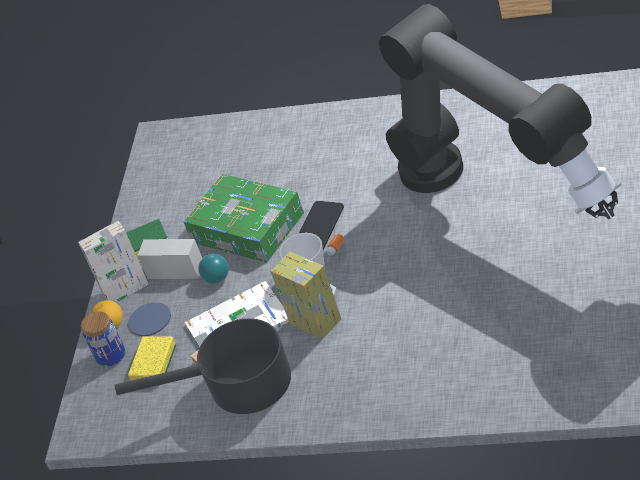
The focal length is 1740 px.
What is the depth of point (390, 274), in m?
3.587
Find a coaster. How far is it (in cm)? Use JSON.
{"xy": [149, 319], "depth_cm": 365.5}
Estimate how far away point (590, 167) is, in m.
3.265
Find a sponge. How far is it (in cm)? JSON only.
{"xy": [152, 357], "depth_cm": 354.1}
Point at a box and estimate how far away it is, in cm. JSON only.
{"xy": [113, 262], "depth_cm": 365.7}
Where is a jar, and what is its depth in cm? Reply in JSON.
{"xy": [102, 339], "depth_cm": 352.8}
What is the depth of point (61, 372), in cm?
453.8
